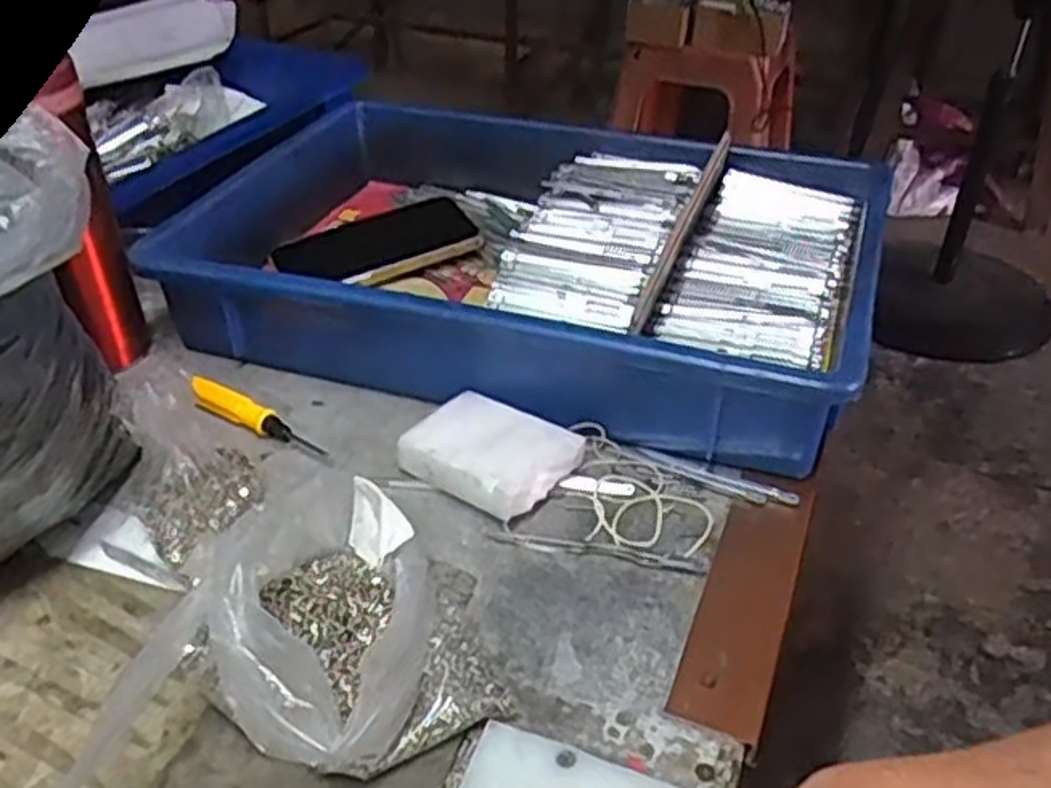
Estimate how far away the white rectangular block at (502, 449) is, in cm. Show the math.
Opposite edges: (421, 420), (555, 486)
Real size ≈ 8.0 cm
Size in pixels = √((555 - 421)² + (486 - 420)²) = 149 px
Focal length ≈ 930 px
Depth = focal length · real size / size in pixels = 930 · 8.0 / 149 = 49.9 cm
